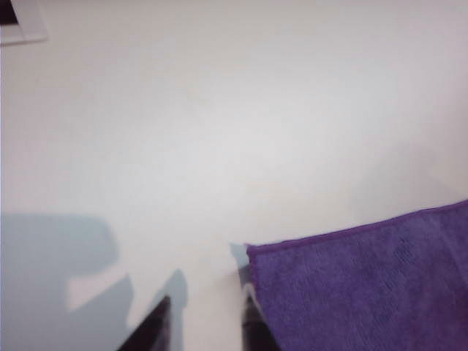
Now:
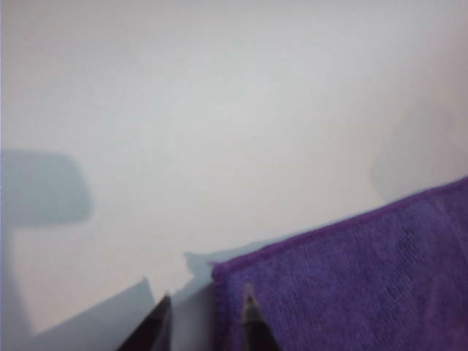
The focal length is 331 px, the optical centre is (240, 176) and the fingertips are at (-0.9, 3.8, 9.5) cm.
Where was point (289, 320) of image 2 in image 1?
[303, 297]
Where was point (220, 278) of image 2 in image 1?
[252, 255]
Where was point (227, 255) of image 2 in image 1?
[258, 241]
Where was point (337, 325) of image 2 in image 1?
[342, 305]
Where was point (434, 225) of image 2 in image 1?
[427, 236]
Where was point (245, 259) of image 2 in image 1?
[270, 247]
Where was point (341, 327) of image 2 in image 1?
[346, 308]
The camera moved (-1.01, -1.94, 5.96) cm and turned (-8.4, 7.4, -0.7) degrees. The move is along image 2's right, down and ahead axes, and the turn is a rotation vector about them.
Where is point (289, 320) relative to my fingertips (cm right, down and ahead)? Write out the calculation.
Match in image 1: (303, 297)
Lens distortion: small
Corrected for the turn = (303, 297) rotated by (8.4, -7.4, 0.7) degrees = (257, 243)
Disparity in y = 243 - 320 = -77 px
Pixels from centre = 243 - 176 = 67 px
Depth = (focal length * move down - pixels from centre * move ahead) / disparity = (331 * (-1.94) - 67 * 5.96) / (-77) = (-642.14 - 399.32) / (-77) = -1041.46 / (-77) = 13.5 cm
Right of the camera = (x - centre x) * depth / focal length = (289 - 240) * 13.5 / 331 = 2.0 cm
Down from the camera = (y - centre y) * depth / focal length = (320 - 176) * 13.5 / 331 = 5.9 cm
Offset = (right, down, depth) - fingertips = (2.0, 5.9, 13.5) - (-0.9, 3.8, 9.5) = (2.9, 2.1, 4.0) cm
If I closed now, would that point be between the fingertips? no
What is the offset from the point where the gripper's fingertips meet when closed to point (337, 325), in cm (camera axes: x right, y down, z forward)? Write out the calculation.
Match in image 1: (342, 305)
Lens distortion: small
Corrected for the turn = (342, 305) rotated by (8.4, -7.4, 0.7) degrees = (292, 250)
Disparity in y = 250 - 325 = -75 px
Pixels from centre = 250 - 176 = 74 px
Depth = (focal length * move down - pixels from centre * move ahead) / disparity = (331 * (-1.94) - 74 * 5.96) / (-75) = (-642.14 - 441.04) / (-75) = -1083.18 / (-75) = 14.4 cm
Right of the camera = (x - centre x) * depth / focal length = (337 - 240) * 14.4 / 331 = 4.2 cm
Down from the camera = (y - centre y) * depth / focal length = (325 - 176) * 14.4 / 331 = 6.5 cm
Offset = (right, down, depth) - fingertips = (4.2, 6.5, 14.4) - (-0.9, 3.8, 9.5) = (5.1, 2.7, 4.9) cm
If I closed now, would that point be between the fingertips? no
